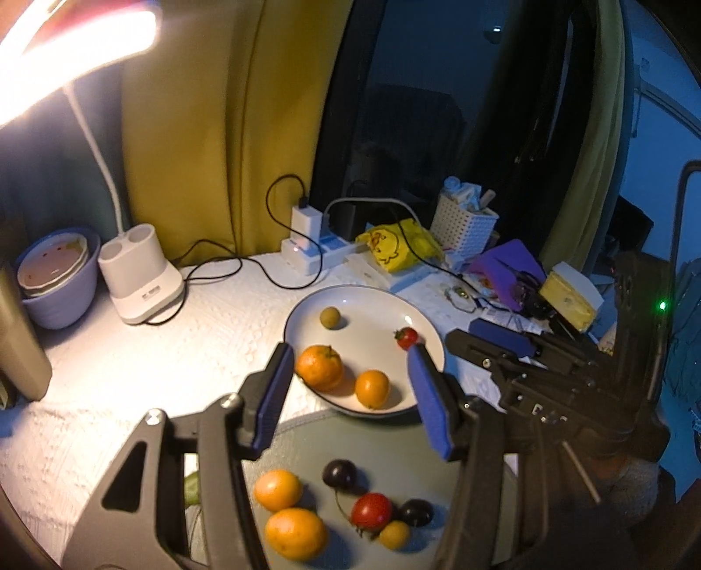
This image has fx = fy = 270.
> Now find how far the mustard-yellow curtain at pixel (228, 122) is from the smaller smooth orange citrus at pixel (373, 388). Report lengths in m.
0.333 meters
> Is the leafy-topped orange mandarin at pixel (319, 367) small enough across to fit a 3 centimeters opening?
no
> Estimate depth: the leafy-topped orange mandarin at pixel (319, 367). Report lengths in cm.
22.9 centimeters
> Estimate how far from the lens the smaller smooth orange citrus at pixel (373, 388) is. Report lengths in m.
0.229 meters
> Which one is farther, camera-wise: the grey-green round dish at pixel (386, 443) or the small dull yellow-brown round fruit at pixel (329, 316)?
the small dull yellow-brown round fruit
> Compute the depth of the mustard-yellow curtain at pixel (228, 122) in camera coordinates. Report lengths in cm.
25.7 centimeters
